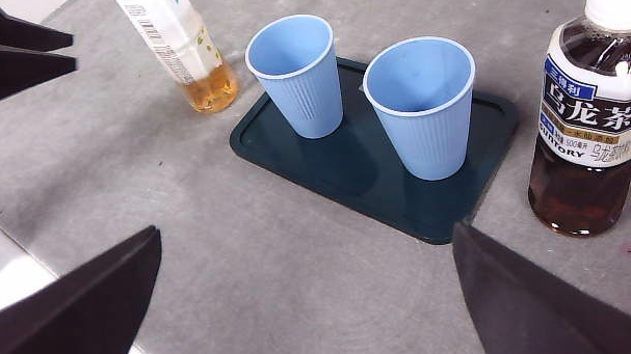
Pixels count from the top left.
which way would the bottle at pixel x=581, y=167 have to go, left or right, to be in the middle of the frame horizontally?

left

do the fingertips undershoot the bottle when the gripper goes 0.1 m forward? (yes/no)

yes

